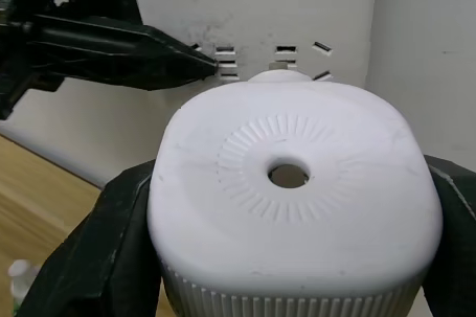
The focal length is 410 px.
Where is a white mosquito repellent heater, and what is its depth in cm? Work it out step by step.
Position in the image: (295, 209)
Endpoints: (149, 223), (440, 223)
Apparent size = 440 - 149 = 291 px
Actual size ~ 5.1 cm
Depth = focal length * actual size / apparent size = 410 * 5.1 / 291 = 7.2 cm
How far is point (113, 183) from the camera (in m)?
0.081
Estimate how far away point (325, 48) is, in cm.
17.1
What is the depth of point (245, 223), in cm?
6.9
